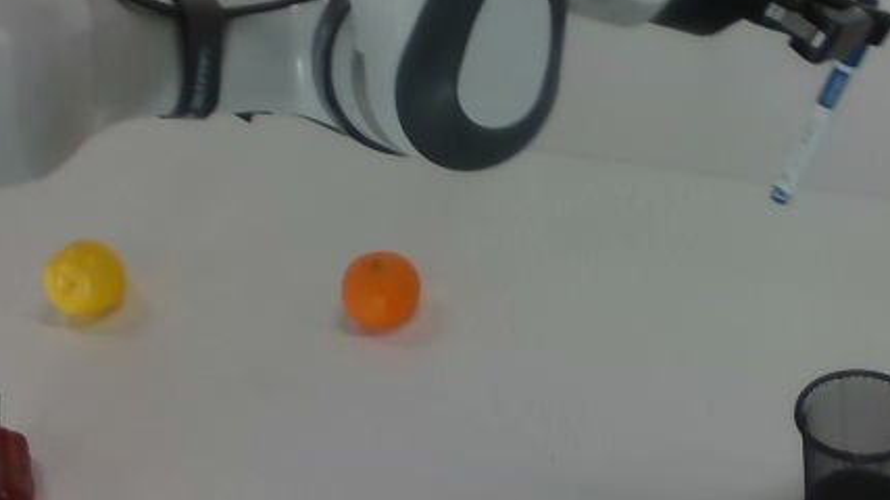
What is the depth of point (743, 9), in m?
0.689
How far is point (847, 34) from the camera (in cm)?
70.8
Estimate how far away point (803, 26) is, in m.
0.694
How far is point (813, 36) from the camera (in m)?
0.691
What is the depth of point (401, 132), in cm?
60.5
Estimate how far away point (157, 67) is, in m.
0.627
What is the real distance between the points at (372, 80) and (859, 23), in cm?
28.7
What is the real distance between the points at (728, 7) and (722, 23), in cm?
1.3
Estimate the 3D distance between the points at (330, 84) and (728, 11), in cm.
21.8
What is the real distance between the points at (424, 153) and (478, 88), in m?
0.043
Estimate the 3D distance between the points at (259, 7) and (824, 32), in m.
0.303
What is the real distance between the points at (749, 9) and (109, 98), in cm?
33.7
